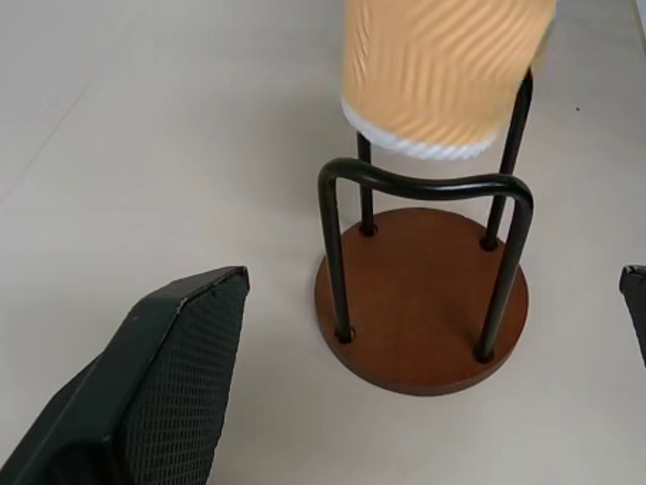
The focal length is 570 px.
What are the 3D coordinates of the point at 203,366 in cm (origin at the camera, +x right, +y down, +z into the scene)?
(-1.7, 1.8, 8.4)

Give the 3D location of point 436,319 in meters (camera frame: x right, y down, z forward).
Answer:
(0.053, 0.036, 0.261)

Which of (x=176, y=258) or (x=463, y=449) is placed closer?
(x=463, y=449)

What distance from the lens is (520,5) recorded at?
15.1cm

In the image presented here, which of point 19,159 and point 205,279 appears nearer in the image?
point 205,279

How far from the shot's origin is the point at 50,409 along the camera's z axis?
65 mm

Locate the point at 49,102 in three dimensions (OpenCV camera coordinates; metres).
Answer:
(-0.185, -0.096, 0.398)

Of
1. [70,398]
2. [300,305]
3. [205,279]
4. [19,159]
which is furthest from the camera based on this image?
[19,159]

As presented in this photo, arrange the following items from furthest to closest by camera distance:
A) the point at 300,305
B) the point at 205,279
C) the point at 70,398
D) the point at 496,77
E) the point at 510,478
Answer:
the point at 300,305 → the point at 510,478 → the point at 496,77 → the point at 205,279 → the point at 70,398

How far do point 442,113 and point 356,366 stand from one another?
0.12m

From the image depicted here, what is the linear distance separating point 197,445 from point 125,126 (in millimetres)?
331

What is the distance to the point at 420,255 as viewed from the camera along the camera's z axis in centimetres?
28.5

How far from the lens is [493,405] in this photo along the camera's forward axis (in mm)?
243

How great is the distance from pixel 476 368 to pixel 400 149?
107 mm

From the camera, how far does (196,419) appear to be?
0.08 m

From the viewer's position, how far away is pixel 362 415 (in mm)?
246

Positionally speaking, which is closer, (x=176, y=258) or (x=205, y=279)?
(x=205, y=279)

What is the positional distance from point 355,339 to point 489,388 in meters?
0.06

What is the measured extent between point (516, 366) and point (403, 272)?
7.0cm

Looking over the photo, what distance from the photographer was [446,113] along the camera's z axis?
179 mm

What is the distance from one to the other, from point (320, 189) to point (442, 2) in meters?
0.07

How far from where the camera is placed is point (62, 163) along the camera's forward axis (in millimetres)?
360

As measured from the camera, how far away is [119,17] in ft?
1.49
